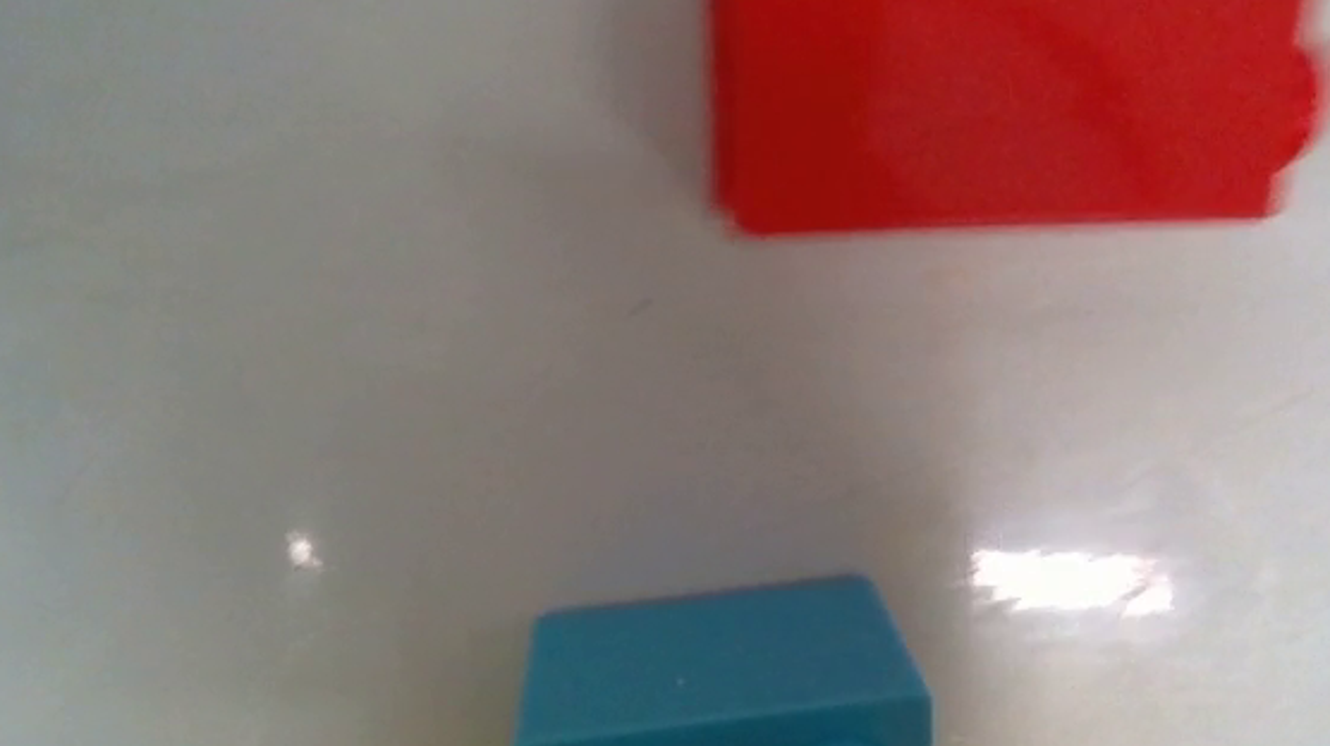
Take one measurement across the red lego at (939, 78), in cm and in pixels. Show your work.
Physical size ≈ 4.2 cm
Edges: (711, 78), (1328, 78)
Size in pixels = 1328 − 711 = 617 px
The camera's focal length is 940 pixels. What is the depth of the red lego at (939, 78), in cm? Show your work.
Distance from the camera = focal length × physical size ÷ size in pixels = 940 × 4.2 ÷ 617 = 6.4 cm
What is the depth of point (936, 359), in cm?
8.2
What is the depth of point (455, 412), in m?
0.08
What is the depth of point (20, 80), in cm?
6.7
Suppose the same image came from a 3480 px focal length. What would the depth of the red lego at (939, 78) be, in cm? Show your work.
Distance from the camera = focal length × physical size ÷ size in pixels = 3480 × 4.2 ÷ 617 = 23.7 cm
